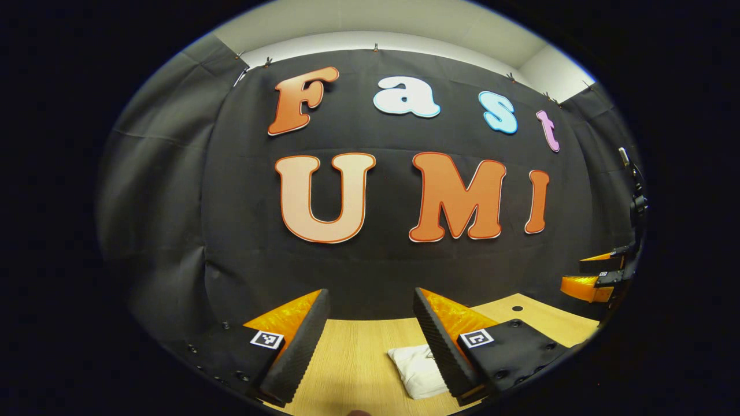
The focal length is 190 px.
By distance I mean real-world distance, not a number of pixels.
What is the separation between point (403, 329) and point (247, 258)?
504 millimetres

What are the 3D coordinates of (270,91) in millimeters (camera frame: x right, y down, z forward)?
(-317, -436, 411)

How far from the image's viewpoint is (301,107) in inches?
16.11

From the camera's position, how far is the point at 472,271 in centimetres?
45.7

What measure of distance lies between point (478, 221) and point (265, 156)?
61.1 cm

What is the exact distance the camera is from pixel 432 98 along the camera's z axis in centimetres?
40.4

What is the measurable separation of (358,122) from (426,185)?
0.801 ft

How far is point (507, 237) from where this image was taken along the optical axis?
448 millimetres

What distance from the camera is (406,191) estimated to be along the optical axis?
43.0cm

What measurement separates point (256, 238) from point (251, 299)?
0.260 m

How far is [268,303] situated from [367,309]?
0.321 metres

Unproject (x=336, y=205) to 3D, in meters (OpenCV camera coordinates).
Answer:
(-0.080, -0.014, 0.438)

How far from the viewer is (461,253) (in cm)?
44.8

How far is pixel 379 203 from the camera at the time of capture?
1.412 ft

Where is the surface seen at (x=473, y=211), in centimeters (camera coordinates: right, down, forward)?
(26.9, 0.0, 42.8)

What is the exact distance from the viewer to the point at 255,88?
1.330 feet

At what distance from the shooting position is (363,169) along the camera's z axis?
41.9 centimetres

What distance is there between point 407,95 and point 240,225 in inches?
24.81
